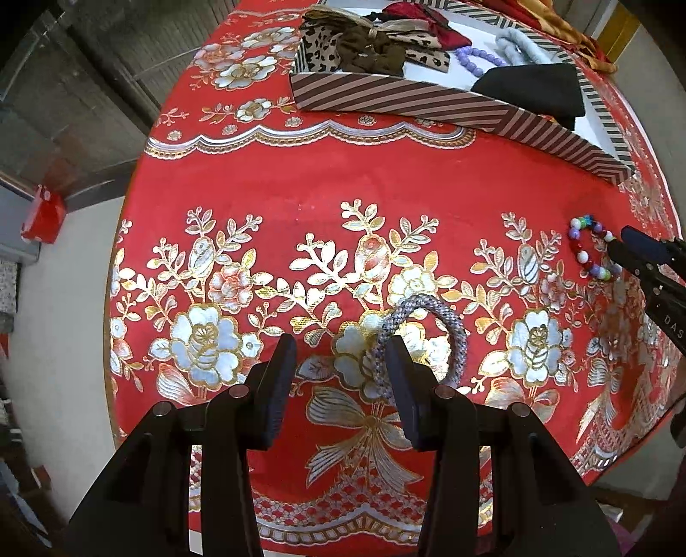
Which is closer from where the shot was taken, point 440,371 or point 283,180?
point 440,371

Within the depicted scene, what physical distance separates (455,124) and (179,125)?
21.8 centimetres

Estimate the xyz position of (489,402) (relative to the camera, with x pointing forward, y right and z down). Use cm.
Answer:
(12.7, 9.0, 7.3)

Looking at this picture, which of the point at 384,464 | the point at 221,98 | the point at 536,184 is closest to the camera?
the point at 384,464

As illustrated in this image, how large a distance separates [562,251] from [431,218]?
4.27 inches

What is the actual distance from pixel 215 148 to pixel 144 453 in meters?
0.19

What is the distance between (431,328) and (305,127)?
0.505ft

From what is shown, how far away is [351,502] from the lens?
0.395 ft

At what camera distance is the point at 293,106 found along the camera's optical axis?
0.17m

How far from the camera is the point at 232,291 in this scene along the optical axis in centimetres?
14.5

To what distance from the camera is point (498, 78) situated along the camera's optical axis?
12.4 cm

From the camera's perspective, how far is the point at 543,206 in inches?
5.74

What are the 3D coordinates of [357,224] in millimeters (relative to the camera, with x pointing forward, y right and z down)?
(148, 10, -32)

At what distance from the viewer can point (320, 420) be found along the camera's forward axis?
13.1 cm

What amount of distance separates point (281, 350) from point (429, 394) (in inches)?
2.43

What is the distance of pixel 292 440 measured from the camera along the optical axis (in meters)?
0.13

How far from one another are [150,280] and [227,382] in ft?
0.28

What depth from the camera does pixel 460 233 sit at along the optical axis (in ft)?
0.47

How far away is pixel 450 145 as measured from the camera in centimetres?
15.5

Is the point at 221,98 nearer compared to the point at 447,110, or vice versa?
the point at 447,110

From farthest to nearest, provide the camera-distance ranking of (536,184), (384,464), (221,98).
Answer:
(221,98)
(536,184)
(384,464)

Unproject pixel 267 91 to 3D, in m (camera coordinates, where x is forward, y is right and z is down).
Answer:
(0.171, -0.059, -0.155)

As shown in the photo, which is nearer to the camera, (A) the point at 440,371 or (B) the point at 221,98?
(A) the point at 440,371
